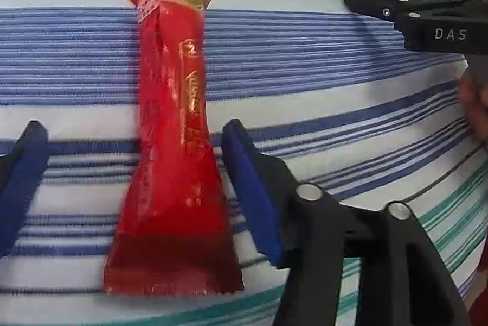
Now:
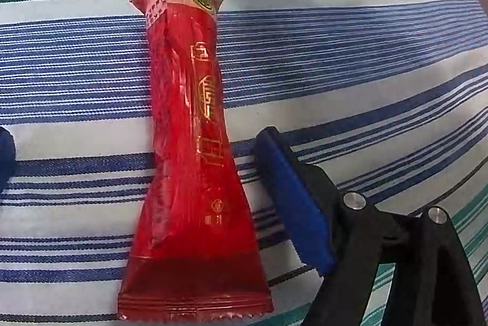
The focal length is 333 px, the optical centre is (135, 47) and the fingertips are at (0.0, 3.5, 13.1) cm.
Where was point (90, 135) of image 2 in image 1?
[82, 120]
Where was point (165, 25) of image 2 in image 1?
[156, 21]
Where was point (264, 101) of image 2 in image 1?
[243, 97]
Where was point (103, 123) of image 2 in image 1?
[94, 109]
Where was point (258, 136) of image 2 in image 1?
[225, 128]
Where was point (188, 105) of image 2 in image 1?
[175, 97]
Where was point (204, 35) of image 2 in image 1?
[192, 32]
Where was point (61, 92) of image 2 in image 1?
[55, 77]
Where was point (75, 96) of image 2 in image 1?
[68, 82]
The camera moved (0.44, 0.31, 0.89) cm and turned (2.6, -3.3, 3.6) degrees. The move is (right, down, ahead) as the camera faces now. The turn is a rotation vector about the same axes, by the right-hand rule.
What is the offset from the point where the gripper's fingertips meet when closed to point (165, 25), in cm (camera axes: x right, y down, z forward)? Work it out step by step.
Match in image 1: (156, 21)
Lens distortion: small
Without the rotation = (156, 21) rotated by (-2.6, 3.3, -3.6) degrees = (174, 34)
Disparity in x = 174 - 165 = 9 px, too small to triangulate
Depth by eye ~ 12.0 cm
Right of the camera = (x - centre x) * depth / focal length = (165 - 135) * 12.0 / 333 = 1.1 cm
Down from the camera = (y - centre y) * depth / focal length = (25 - 47) * 12.0 / 333 = -0.8 cm
Offset = (right, down, depth) - fingertips = (1.1, -0.8, 12.0) - (0.0, 3.5, 13.1) = (1.1, -4.3, -1.1) cm
Would the fingertips close on that exact spot? no
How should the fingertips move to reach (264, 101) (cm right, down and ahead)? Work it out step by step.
Match in image 1: (243, 97)
Lens distortion: small
Without the rotation = (243, 97) rotated by (-2.6, 3.3, -3.6) degrees = (269, 106)
Disparity in x = 269 - 264 = 5 px, too small to triangulate
Depth by eye ~ 13.2 cm
Right of the camera ~ 5.5 cm
Down from the camera ~ 2.3 cm
Offset = (right, down, depth) - fingertips = (5.5, 2.3, 13.2) - (0.0, 3.5, 13.1) = (5.5, -1.2, 0.1) cm
Would the fingertips close on that exact spot? no
